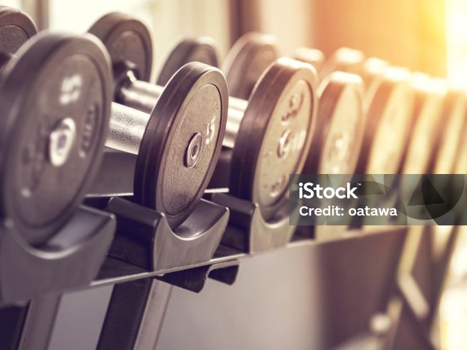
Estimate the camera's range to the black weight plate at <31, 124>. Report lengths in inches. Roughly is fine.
Approximately 30 in.
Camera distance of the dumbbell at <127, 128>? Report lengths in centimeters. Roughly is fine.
Its depth is about 101 cm.
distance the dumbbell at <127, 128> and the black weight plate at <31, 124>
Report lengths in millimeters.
That's roughly 247 mm.
